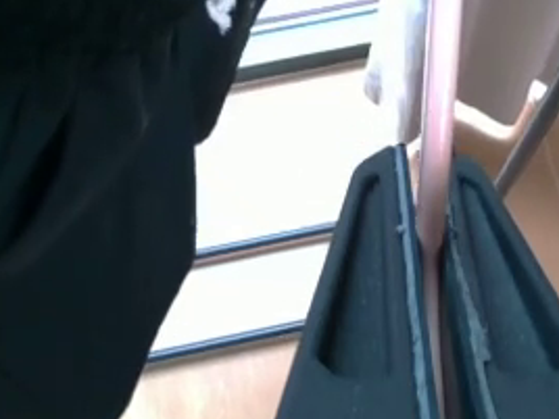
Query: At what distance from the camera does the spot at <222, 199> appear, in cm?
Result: ~125.1 centimeters
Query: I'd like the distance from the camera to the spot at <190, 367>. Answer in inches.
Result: ~46.3 inches
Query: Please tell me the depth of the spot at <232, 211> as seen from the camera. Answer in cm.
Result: ~124.1 centimeters
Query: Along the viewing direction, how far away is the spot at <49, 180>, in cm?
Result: ~29.1 centimeters
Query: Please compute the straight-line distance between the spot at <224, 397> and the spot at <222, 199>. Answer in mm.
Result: ~346 millimeters
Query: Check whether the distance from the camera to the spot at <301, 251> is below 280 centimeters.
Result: Yes
